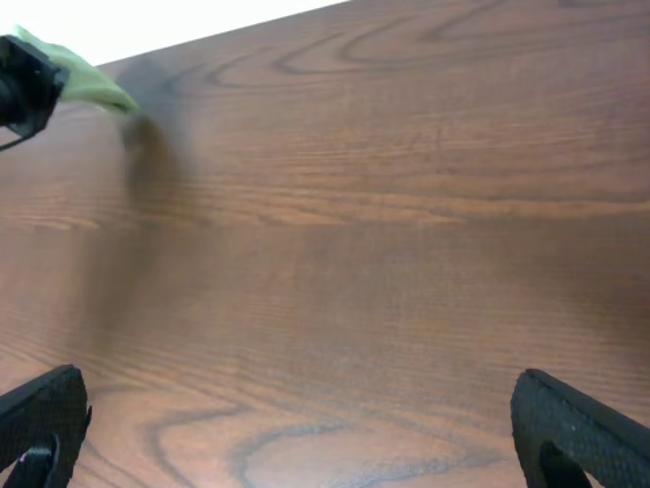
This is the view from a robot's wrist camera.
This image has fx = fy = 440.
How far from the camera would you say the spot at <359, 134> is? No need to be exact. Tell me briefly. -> The spot at <359, 134> sits about 471 mm away.
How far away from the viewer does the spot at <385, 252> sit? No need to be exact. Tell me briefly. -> About 396 mm from the camera.
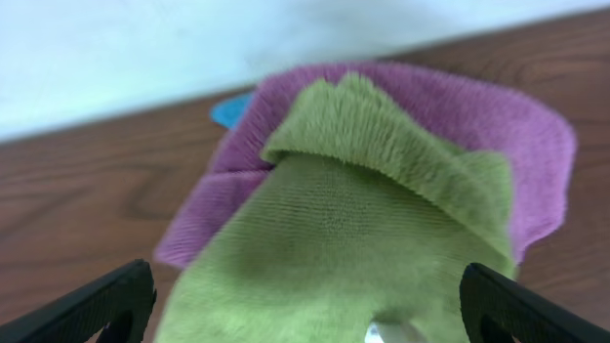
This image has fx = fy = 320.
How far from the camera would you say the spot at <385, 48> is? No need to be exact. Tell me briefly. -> The spot at <385, 48> sits about 335 mm away.
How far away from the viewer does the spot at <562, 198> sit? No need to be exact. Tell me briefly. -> About 232 mm from the camera.
